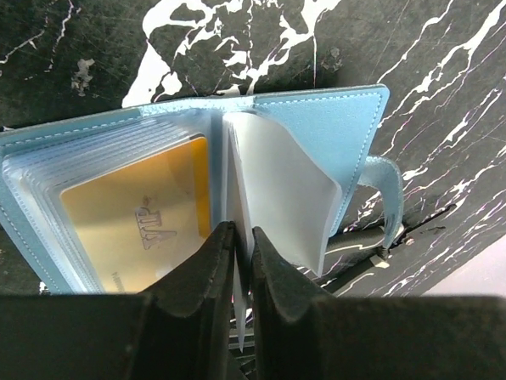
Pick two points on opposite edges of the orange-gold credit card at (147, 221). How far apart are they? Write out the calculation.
Real size ≈ 5.8 cm
Endpoints: (84, 248), (208, 196)
Size in pixels = √((208 - 84)² + (248 - 196)²) = 134 px
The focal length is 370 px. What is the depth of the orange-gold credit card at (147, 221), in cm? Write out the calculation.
Depth = focal length · real size / size in pixels = 370 · 5.8 / 134 = 16.0 cm
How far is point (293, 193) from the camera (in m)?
0.168
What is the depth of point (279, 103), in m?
0.151
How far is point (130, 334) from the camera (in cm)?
3.4
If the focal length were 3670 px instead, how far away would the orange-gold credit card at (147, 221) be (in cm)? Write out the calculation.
Depth = focal length · real size / size in pixels = 3670 · 5.8 / 134 = 158.9 cm
